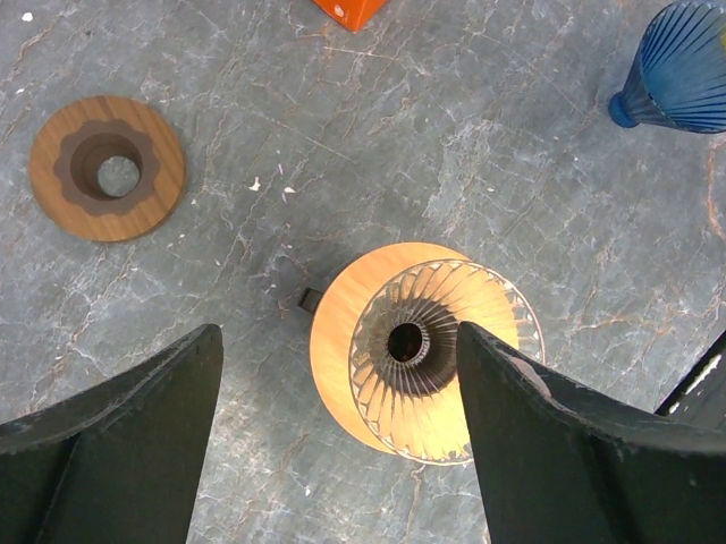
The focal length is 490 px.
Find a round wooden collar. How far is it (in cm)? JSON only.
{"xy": [107, 127], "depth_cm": 32.8}
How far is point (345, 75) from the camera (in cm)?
38.0
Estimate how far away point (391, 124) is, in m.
0.38
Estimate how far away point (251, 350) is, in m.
0.36
